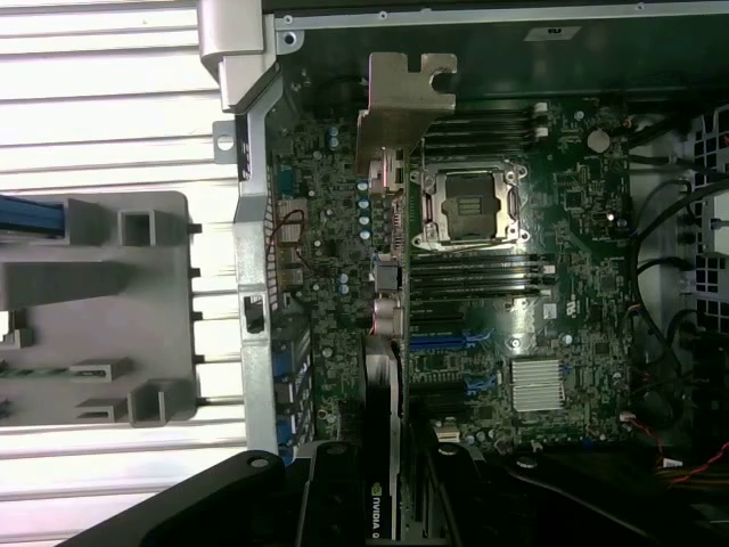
The surface at (248,91) appears at a camera distance of 0.238 meters.
The distance between the lens and the surface at (564,352) is 0.393 meters.
Seen from the camera, the surface at (574,193) lies at a depth of 0.387 meters.
Relative to the camera, the surface at (327,283) sits at a depth of 0.387 meters.
The estimated depth of the surface at (129,335) from the camera is 0.404 meters.
In this image, the depth of the surface at (124,466) is roughly 0.416 meters.
Taking depth into account, the surface at (124,466) and the surface at (564,352) are 0.416 meters apart.
